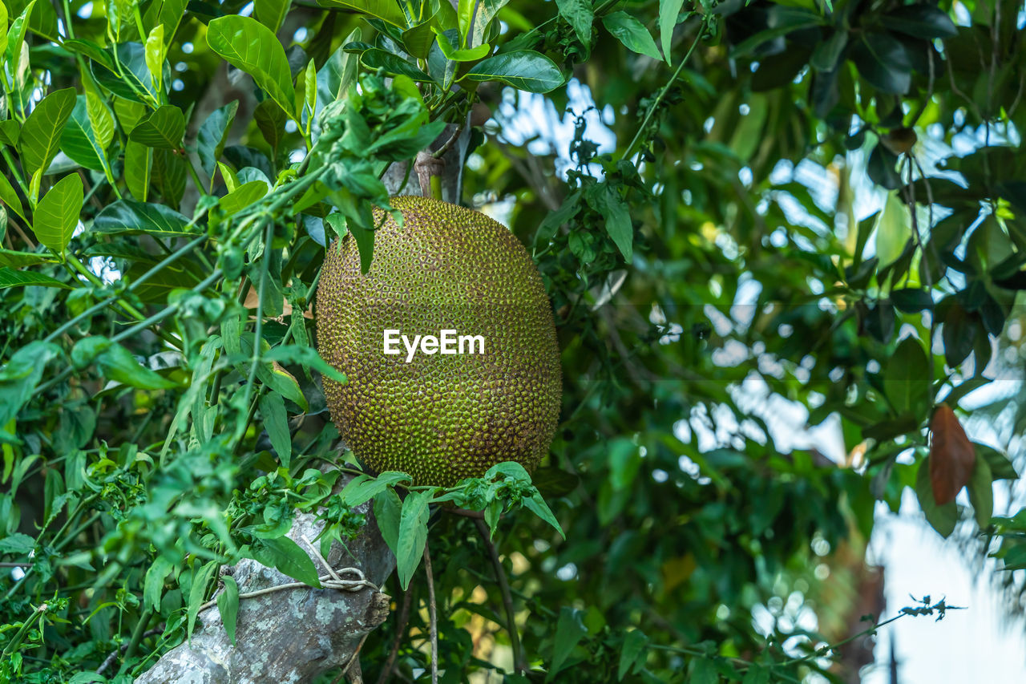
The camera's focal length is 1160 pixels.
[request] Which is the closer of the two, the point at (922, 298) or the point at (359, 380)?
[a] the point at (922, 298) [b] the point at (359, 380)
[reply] b
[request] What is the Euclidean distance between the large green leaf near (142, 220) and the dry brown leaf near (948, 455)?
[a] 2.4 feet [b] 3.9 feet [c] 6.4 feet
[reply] b
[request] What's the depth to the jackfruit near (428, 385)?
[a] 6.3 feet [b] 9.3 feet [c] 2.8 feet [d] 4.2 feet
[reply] d
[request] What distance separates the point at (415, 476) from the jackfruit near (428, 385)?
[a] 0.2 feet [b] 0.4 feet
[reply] b
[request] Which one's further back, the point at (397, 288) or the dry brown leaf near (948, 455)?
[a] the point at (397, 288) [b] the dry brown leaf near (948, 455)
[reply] b
